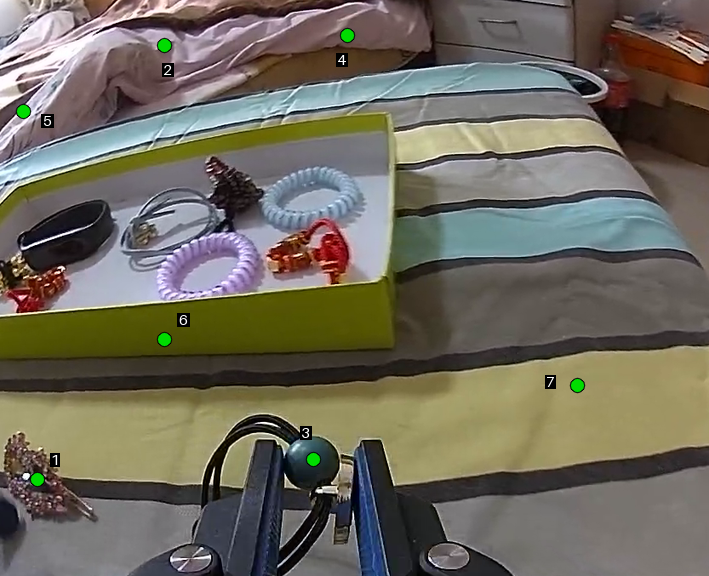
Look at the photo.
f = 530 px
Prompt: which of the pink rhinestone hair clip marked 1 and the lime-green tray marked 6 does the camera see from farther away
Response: lime-green tray

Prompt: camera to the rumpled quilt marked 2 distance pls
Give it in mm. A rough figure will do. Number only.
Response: 879

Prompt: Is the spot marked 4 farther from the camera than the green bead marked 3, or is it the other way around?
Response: spot marked 4

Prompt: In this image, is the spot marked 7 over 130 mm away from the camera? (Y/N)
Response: Y

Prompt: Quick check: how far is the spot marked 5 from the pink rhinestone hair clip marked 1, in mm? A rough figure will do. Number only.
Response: 777

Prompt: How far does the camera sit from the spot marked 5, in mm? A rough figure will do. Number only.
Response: 703

